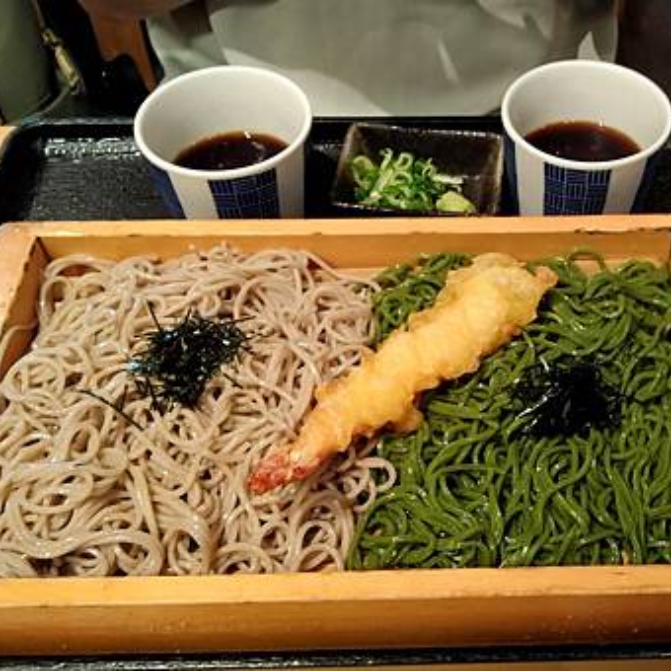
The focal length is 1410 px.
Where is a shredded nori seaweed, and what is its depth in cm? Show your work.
Pixel: (184, 358)
Endpoints: (137, 387), (237, 326)
Apparent size = √((237 - 137)² + (387 - 326)²) = 117 px
Actual size ≈ 4.5 cm
Depth = focal length · actual size / apparent size = 1410 · 4.5 / 117 = 54.2 cm
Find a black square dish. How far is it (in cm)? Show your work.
Pixel: (433, 147)
Endpoints: (338, 160), (502, 164)
Apparent size = √((502 - 338)² + (164 - 160)²) = 164 px
Actual size ≈ 7.3 cm
Depth = focal length · actual size / apparent size = 1410 · 7.3 / 164 = 62.8 cm
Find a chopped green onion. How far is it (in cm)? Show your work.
Pixel: (407, 184)
Endpoints: (350, 170), (474, 208)
Apparent size = √((474 - 350)² + (208 - 170)²) = 130 px
Actual size ≈ 5.6 cm
Depth = focal length · actual size / apparent size = 1410 · 5.6 / 130 = 60.7 cm
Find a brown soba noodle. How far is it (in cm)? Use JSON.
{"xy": [152, 456], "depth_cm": 51.1}
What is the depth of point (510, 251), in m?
0.57
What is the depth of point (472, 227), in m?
0.56
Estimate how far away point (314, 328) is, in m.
0.55
